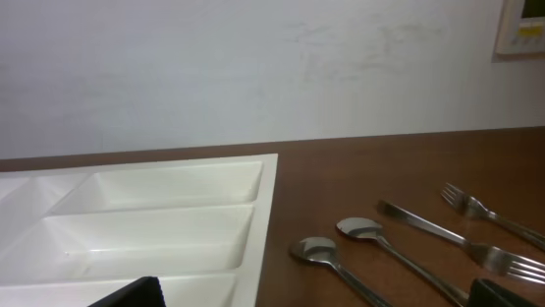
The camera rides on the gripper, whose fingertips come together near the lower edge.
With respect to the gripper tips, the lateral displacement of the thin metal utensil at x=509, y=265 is 7.7 inches to the right.
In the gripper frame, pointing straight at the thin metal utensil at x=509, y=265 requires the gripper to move down.
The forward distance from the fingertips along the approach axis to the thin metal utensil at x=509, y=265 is 7.1 inches.
